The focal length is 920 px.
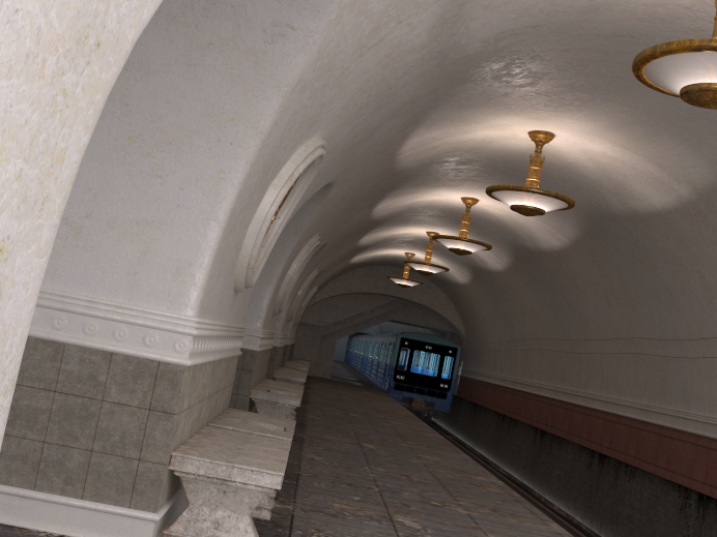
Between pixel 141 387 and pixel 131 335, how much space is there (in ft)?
0.91

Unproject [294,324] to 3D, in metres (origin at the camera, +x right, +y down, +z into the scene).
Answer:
(-1.68, 1.48, 24.19)

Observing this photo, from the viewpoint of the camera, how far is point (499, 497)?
9421 millimetres

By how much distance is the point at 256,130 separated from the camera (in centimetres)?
470

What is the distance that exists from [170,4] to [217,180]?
0.93m

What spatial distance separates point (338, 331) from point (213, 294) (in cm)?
2654

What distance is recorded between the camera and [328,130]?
668cm

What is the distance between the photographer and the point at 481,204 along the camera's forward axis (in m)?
15.6

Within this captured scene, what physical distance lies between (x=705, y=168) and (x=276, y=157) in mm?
5471

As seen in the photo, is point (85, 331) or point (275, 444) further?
point (275, 444)

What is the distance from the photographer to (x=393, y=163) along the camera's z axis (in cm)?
1108

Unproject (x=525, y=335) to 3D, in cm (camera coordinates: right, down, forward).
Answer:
(385, 155, 2114)

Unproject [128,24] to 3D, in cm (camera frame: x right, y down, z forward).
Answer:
(-53, -56, 213)

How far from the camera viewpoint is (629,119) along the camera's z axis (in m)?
9.17

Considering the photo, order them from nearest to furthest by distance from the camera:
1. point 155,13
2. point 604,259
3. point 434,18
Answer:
point 155,13, point 434,18, point 604,259

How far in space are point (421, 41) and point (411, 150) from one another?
14.8 ft

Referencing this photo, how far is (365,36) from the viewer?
5.13m

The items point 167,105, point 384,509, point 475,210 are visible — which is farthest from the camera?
point 475,210

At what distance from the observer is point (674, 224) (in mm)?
10937

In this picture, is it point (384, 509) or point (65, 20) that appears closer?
point (65, 20)

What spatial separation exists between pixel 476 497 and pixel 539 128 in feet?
13.4

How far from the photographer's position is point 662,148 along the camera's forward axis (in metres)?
9.49

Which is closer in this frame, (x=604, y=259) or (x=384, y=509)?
(x=384, y=509)
